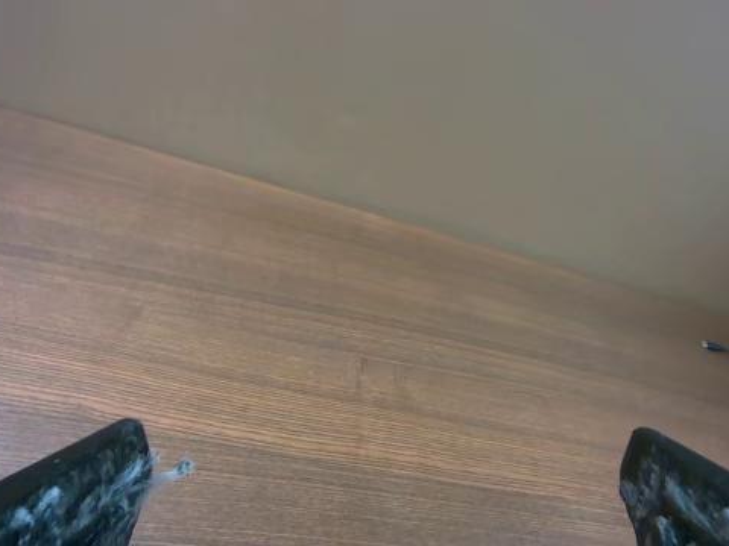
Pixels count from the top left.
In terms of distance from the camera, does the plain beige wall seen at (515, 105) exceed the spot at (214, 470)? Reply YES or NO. YES.
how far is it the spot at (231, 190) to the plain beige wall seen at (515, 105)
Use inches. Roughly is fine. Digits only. 13
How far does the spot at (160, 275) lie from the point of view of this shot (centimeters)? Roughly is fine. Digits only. 39
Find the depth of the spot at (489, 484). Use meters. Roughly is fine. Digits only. 0.32
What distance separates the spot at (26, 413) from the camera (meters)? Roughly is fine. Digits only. 0.27
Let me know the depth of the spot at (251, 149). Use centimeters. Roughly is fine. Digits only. 59
